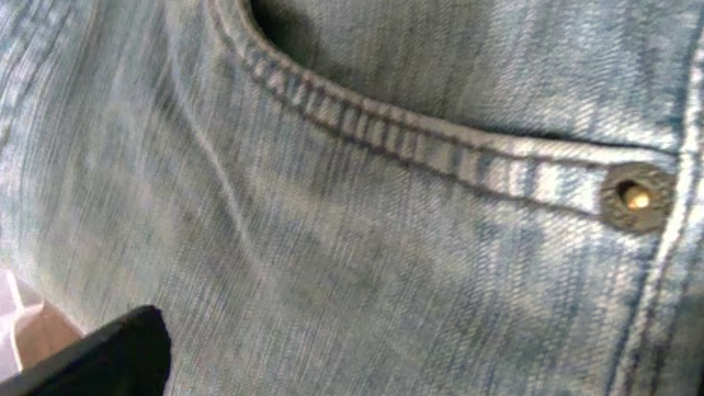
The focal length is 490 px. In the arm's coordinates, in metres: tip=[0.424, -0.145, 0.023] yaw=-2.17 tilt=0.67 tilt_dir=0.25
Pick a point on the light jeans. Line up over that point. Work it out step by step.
Light jeans: pixel (366, 185)
Spot straight below the gripper: (392, 332)
Offset right in the image ≈ -0.008 m
Offset up in the image ≈ 0.027 m
Image right, in the arm's axes = (cos(yaw), sin(yaw)) = (cos(-2.17), sin(-2.17)) = (-0.564, -0.826)
Image up, in the arm's axes = (-sin(yaw), cos(yaw)) = (0.826, -0.564)
Move = offset right × image right + offset up × image up = -0.008 × (-0.564, -0.826) + 0.027 × (0.826, -0.564) = (0.027, -0.009) m
New position = tip + move = (0.424, -0.145) + (0.027, -0.009) = (0.451, -0.154) m
Distance to move = √(0.027² + (-0.009)²) = 0.028 m
Lined up already (within 0.02 m)? 0.028 ≥ 0.02, so no
